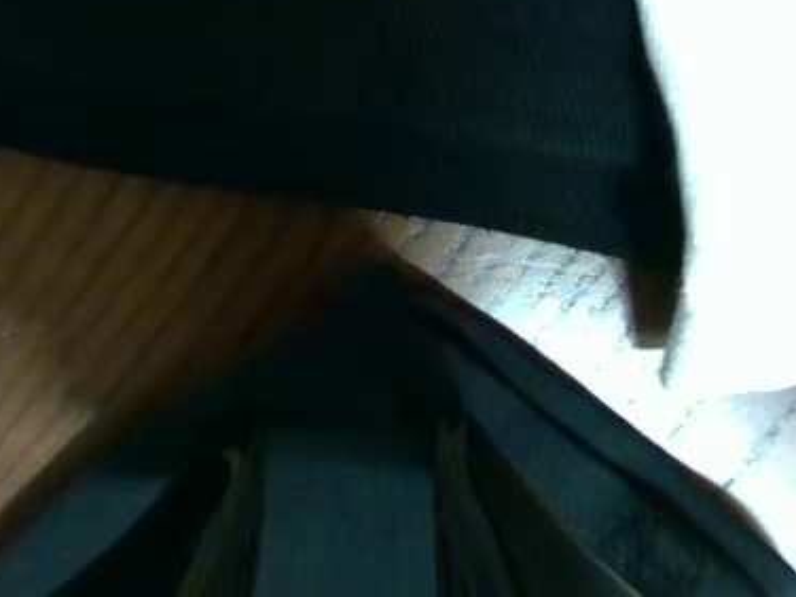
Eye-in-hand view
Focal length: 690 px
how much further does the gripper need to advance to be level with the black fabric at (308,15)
About 0.6 cm along the axis.
